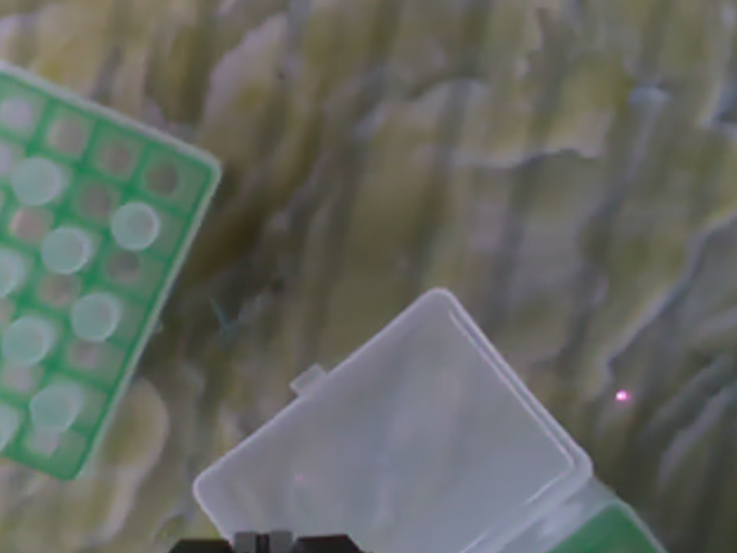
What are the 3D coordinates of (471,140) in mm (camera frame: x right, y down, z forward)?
(47, -63, 495)

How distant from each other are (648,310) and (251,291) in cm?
18.5

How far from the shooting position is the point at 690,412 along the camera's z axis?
51.7 cm

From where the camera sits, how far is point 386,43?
487 millimetres

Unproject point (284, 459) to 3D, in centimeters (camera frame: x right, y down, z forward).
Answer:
(-4.0, 8.6, 50.3)

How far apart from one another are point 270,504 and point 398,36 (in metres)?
0.23

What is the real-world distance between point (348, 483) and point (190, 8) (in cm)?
23.3

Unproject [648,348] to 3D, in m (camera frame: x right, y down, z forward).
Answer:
(0.130, 0.033, 0.512)

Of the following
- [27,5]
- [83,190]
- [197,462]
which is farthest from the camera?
[197,462]

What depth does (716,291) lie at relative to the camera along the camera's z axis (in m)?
0.51

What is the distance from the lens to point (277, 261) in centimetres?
49.5

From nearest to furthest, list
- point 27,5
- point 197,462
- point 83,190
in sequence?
point 83,190 → point 27,5 → point 197,462

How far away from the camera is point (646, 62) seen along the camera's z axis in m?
0.50

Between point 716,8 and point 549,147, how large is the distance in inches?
3.81

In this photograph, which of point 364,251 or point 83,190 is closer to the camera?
point 83,190

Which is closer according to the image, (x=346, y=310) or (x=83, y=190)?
(x=83, y=190)

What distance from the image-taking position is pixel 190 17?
0.48 m

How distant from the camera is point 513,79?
1.618 ft

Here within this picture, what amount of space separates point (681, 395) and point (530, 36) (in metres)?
0.18

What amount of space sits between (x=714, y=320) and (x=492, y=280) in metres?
0.10

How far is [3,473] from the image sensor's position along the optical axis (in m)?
0.50

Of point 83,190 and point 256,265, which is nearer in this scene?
point 83,190

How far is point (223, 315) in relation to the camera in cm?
49.6
